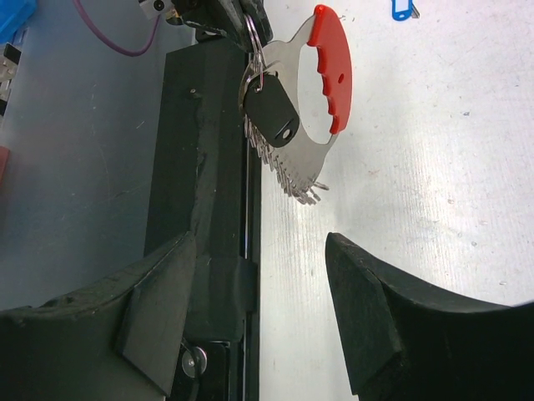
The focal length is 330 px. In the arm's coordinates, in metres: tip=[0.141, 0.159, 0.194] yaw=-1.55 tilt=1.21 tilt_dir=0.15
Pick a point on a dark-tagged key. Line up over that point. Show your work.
Dark-tagged key: at (265, 116)
Going straight down, the gripper lands at: (328, 277)
Offset right in the picture ≈ 0.003 m
Offset up in the picture ≈ 0.064 m
Picture right, in the arm's axes = (cos(yaw), sin(yaw)) = (cos(-1.55), sin(-1.55)) = (0.021, -1.000)
Picture up, in the arm's axes = (-sin(yaw), cos(yaw)) = (1.000, 0.021)
Move = offset right * picture right + offset up * picture up = 0.003 * (0.021, -1.000) + 0.064 * (1.000, 0.021) = (0.064, -0.002) m
Goal = tip + move = (0.141, 0.159) + (0.064, -0.002) = (0.205, 0.157) m
Length of the move = sqrt(0.064^2 + (-0.002)^2) = 0.064 m
Lined up to begin with (within 0.02 m)? 0.064 >= 0.02, so no
